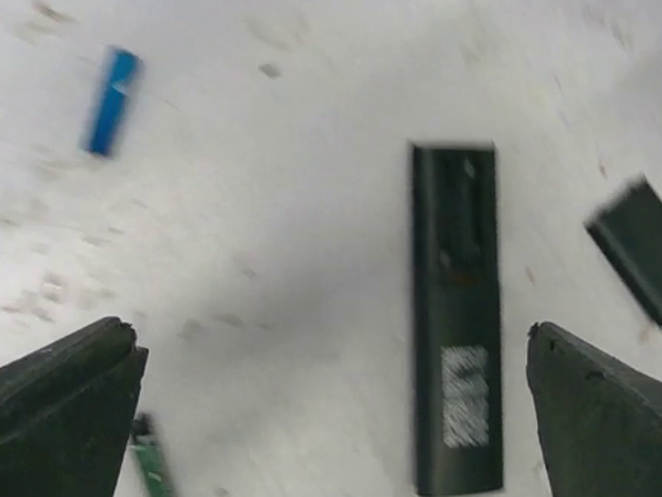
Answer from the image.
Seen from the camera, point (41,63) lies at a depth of 10.4 inches.
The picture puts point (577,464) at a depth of 4.4 inches.
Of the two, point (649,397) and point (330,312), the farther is point (330,312).
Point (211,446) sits 10.7 inches from the camera.
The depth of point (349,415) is 11.1 inches.
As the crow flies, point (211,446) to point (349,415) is 2.3 inches.
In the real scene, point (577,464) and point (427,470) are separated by 6.7 inches, point to point.
